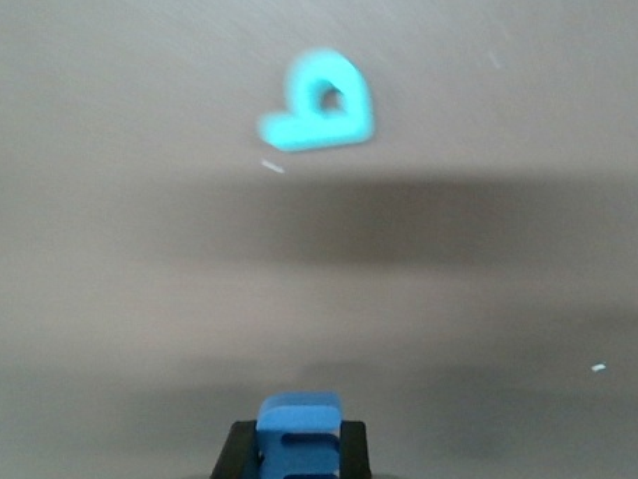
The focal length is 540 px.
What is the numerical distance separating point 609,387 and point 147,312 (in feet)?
0.540

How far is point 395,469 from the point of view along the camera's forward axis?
0.659 feet

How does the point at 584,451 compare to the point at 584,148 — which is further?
the point at 584,451

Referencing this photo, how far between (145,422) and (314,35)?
0.498ft

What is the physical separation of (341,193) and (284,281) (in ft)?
0.119

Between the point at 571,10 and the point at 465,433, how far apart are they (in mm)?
144

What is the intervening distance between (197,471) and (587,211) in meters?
0.170

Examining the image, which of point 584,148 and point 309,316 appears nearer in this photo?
point 584,148

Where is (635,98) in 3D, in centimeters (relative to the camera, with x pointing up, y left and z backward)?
(4.2, -9.5, -15.9)

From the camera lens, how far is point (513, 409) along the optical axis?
0.190 m

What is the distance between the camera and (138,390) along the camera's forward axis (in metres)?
0.202

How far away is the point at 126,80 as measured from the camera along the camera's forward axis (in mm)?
172

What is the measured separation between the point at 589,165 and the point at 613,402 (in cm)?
8.6

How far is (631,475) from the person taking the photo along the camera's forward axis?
0.634 feet

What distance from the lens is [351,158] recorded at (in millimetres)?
172

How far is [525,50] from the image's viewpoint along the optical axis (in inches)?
6.25

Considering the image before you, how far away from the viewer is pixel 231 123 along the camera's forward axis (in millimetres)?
172

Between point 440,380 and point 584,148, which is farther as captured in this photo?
point 440,380

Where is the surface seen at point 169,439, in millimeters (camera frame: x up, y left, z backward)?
(-76, 57, -206)

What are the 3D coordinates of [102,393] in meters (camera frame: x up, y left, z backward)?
(-0.058, 0.081, -0.203)

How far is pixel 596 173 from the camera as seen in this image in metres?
0.166
